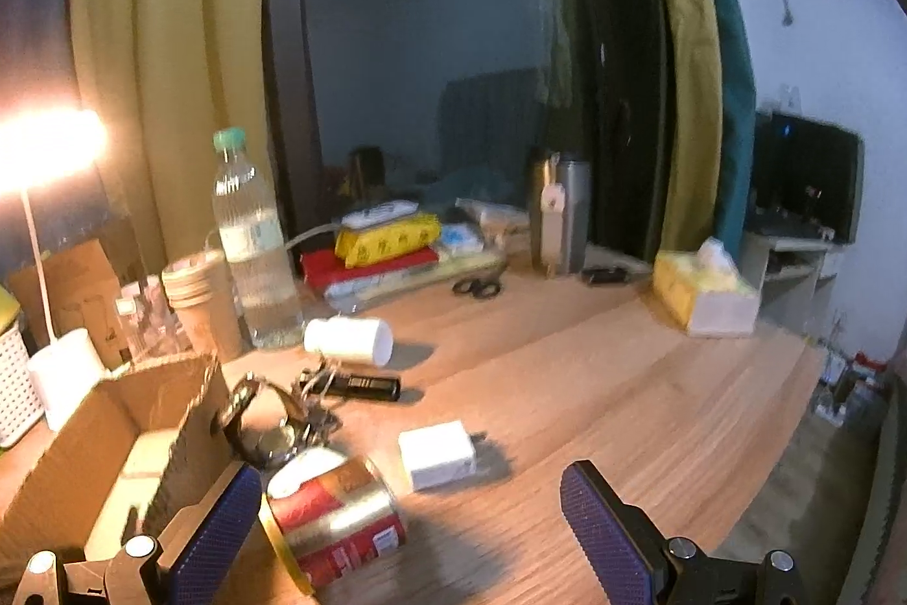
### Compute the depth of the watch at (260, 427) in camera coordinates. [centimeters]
Somewhere near 30.8 centimeters.

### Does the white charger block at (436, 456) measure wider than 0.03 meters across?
Yes

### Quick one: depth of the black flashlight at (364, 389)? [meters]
Estimated at 0.318 meters.

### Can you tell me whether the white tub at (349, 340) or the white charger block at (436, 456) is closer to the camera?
The white charger block is closer.

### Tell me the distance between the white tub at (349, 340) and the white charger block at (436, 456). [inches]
5.9 inches or so.

